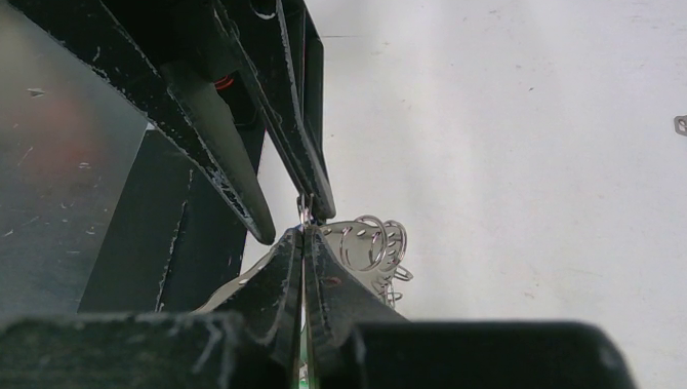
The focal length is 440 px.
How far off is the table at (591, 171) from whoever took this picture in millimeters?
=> roughly 413 mm
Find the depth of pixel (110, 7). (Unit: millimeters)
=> roughly 114 mm
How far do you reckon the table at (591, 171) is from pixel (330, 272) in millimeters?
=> roughly 384 mm
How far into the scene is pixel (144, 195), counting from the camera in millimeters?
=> roughly 400 mm
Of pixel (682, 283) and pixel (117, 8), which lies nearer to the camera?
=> pixel (117, 8)
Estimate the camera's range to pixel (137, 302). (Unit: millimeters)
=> roughly 345 mm
